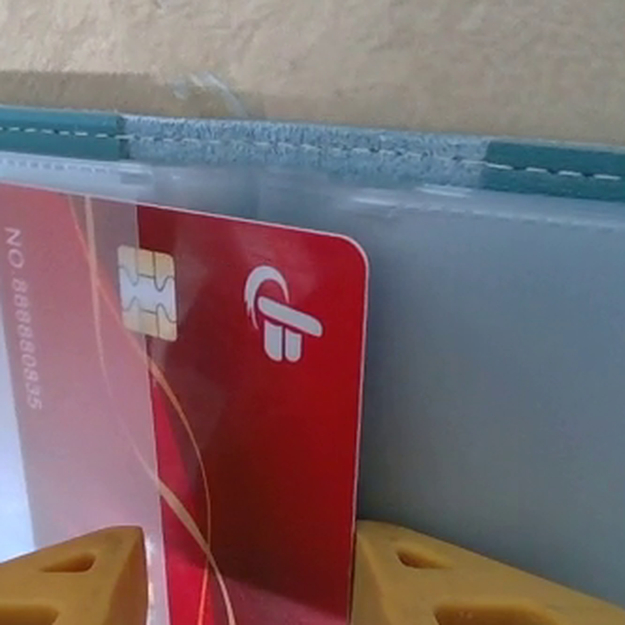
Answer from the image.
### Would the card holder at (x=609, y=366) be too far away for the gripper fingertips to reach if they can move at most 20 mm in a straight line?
yes

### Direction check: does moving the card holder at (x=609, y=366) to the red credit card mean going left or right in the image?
left

